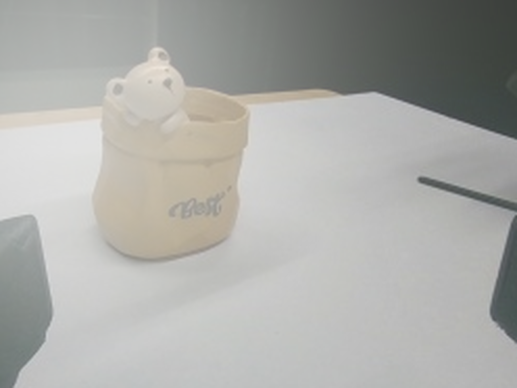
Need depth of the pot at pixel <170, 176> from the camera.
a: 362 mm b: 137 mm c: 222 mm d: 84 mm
c
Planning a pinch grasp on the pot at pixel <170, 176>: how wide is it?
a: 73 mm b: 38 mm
a
